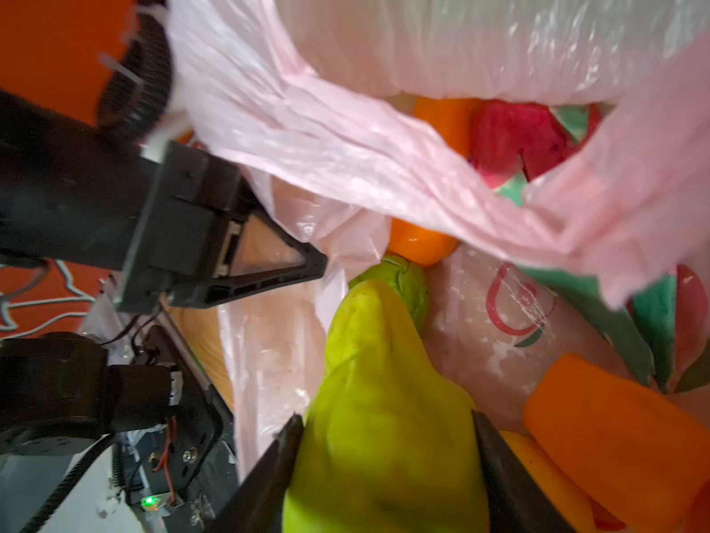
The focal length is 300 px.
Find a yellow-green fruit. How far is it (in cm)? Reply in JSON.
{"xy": [378, 364], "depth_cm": 8.7}
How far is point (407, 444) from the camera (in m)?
0.073
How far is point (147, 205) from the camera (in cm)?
11.3
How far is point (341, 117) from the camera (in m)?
0.091
